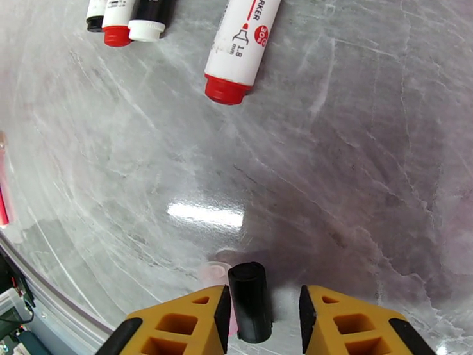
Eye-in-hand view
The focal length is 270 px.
In the wrist view, how should the gripper be shifted to sit in line with the white cap near (x=145, y=31)? Report lengths in millimetres. Return JSON. Positive means right and down.
=> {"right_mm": -46, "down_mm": -89}
So how far away from us is the white cap near (x=145, y=31) in this picture? Report lengths in millimetres. Return JSON.
=> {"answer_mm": 85}
